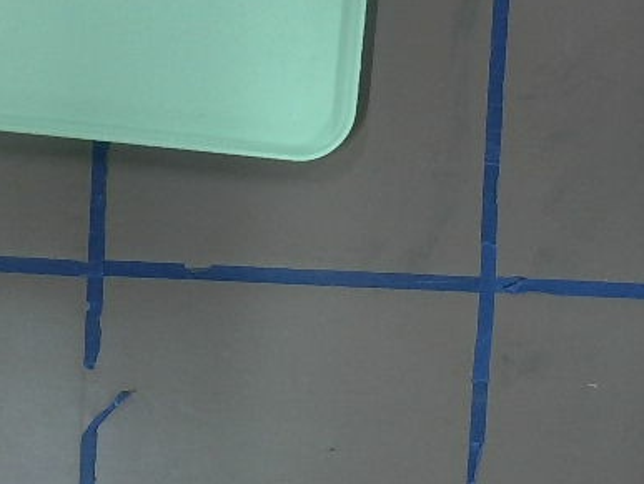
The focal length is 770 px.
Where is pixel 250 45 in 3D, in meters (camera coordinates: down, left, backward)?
(-0.121, 0.044, -0.483)

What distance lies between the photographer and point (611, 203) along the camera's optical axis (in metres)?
0.48

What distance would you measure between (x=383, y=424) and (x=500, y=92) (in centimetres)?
22.2

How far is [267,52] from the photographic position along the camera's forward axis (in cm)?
48.3

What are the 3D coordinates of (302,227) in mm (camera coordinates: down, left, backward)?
(-9, 12, -485)

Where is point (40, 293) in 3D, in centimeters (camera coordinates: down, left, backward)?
(3.2, 17.2, -49.3)

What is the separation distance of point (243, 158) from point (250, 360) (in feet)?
0.41

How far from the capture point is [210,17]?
48.4 centimetres

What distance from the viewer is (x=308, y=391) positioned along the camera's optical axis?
486 millimetres

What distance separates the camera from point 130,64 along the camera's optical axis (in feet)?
1.59

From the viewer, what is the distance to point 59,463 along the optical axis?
19.39 inches

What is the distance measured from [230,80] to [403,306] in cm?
17.6

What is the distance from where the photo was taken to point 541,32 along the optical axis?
478mm

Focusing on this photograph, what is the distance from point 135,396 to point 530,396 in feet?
0.81

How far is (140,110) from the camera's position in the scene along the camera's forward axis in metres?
0.49

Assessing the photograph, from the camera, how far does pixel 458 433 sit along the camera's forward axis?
1.580 ft

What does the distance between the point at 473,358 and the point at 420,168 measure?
4.90 inches

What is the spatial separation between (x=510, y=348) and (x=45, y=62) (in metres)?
0.34
